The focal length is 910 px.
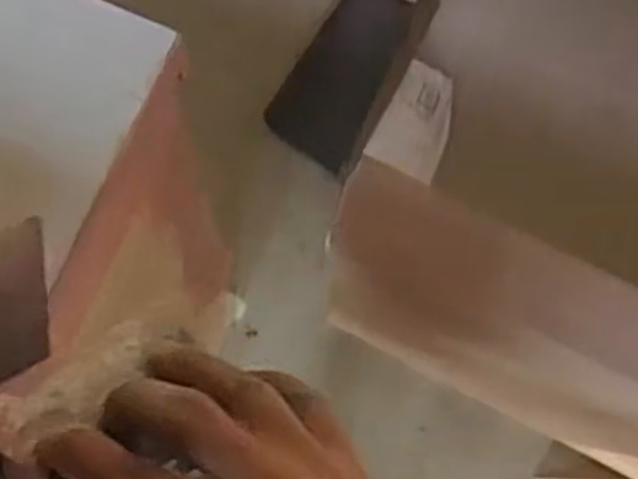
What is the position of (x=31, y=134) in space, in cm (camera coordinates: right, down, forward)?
(-17.5, -6.3, 55.1)

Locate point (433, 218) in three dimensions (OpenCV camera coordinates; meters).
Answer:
(0.077, -0.013, 0.643)

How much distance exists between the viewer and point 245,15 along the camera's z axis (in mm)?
1579

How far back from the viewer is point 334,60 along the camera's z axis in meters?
1.344

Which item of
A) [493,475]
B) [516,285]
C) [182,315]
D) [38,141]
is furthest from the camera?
[493,475]

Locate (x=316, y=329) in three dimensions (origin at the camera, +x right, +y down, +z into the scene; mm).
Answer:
(-5, 131, 1317)

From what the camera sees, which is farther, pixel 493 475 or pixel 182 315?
pixel 493 475

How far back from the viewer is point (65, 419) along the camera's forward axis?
0.329 meters

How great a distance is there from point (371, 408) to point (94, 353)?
38.51 inches

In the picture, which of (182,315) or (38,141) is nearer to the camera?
(38,141)

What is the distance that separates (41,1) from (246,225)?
86.7 cm

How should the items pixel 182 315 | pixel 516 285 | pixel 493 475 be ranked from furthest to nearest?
pixel 493 475 → pixel 182 315 → pixel 516 285

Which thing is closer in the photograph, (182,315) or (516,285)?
(516,285)

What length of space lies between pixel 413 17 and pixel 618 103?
1.409ft

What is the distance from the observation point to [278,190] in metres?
1.355

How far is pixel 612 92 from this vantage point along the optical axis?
5.069 ft

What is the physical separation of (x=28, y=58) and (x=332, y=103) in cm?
82.1

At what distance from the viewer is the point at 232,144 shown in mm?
1601

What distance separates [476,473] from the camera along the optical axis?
48.76 inches

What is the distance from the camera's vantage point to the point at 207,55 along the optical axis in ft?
5.234

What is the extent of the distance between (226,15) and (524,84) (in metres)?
0.503

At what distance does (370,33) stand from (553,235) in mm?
506

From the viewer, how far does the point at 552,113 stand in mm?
1561
